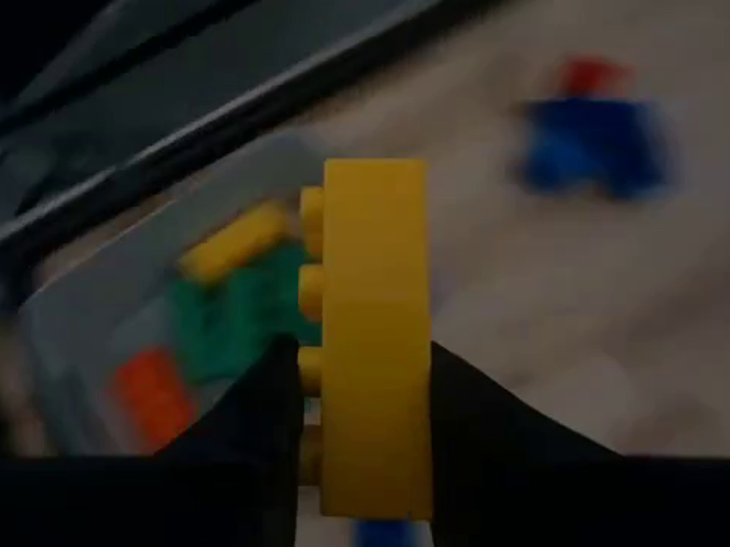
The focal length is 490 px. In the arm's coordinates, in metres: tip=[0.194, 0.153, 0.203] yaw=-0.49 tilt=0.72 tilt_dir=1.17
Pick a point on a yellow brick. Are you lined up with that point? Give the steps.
Yellow brick: at (376, 465)
Spot straight below the gripper: (359, 363)
Gap right in the picture ≈ 0.002 m
Gap up in the picture ≈ -0.021 m
Picture right, in the arm's axes = (cos(yaw), sin(yaw)) = (cos(-0.49), sin(-0.49)) = (0.882, -0.471)
Picture up, in the arm's axes = (-sin(yaw), cos(yaw)) = (0.471, 0.882)
Move = gap right × picture right + gap up × picture up = 0.002 × (0.882, -0.471) + (-0.021) × (0.471, 0.882) = (-0.008, -0.019) m
New position = tip + move = (0.194, 0.153) + (-0.008, -0.019) = (0.186, 0.134) m
Distance to move = √((-0.008)² + (-0.019)²) = 0.021 m
Lined up (within 0.02 m)? 0.021 ≥ 0.02, so no
